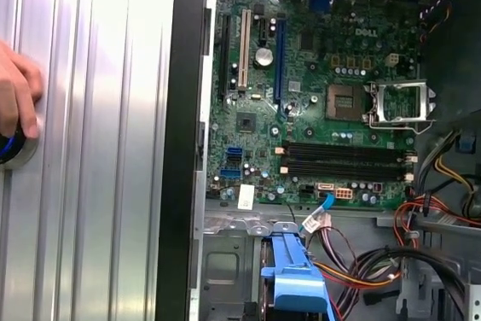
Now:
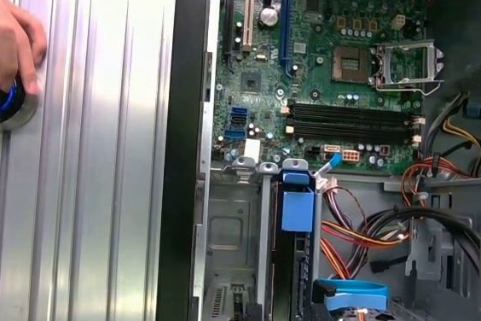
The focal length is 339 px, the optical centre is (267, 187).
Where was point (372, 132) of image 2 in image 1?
[365, 170]
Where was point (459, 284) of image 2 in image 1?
[449, 320]
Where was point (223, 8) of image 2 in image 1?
[218, 48]
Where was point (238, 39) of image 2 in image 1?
[233, 80]
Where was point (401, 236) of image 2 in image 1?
[391, 276]
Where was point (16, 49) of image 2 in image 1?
[15, 98]
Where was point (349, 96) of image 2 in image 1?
[343, 134]
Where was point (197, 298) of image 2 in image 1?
out of view
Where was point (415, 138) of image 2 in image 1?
[408, 177]
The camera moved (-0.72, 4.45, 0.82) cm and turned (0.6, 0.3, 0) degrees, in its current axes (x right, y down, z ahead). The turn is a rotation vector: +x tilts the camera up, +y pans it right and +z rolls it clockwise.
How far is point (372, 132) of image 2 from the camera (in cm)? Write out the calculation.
Match in image 1: (365, 170)
Lens distortion: small
Corrected for the turn = (365, 170) rotated by (-0.6, -0.3, 0) degrees = (363, 174)
Parallax in y = 174 − 132 = 42 px
Pixels from centre = 174 − 187 = -13 px
Depth = (focal length × move down − pixels from centre × move ahead) ÷ parallax = (339 × 4.45 − (-13) × 0.82) ÷ 42 = (1508.55 − (-10.66)) ÷ 42 = 1519.21 ÷ 42 = 36.2 cm
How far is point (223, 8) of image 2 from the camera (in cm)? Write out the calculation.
Match in image 1: (218, 48)
Lens distortion: small
Corrected for the turn = (218, 48) rotated by (-0.6, -0.3, 0) degrees = (216, 52)
Parallax in y = 52 − 8 = 44 px
Pixels from centre = 52 − 187 = -135 px
Depth = (focal length × move down − pixels from centre × move ahead) ÷ parallax = (339 × 4.45 − (-135) × 0.82) ÷ 44 = (1508.55 − (-110.7)) ÷ 44 = 1619.25 ÷ 44 = 36.8 cm
